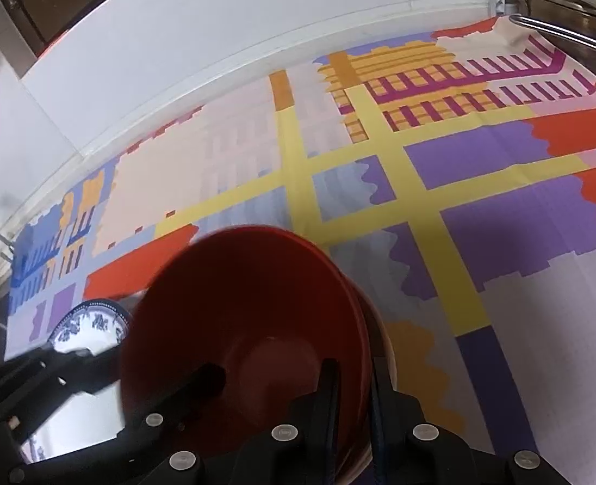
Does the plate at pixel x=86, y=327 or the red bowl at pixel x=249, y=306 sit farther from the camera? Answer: the plate
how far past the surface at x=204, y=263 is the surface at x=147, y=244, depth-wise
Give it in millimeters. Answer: 176 mm
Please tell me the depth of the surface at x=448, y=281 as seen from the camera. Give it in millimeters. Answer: 192 mm
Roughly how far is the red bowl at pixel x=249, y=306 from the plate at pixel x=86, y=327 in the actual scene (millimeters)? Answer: 209 mm
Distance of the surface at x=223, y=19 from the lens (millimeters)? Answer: 364 mm
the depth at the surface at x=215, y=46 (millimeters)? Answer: 393 mm
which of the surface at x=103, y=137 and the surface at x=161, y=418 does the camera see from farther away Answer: the surface at x=103, y=137
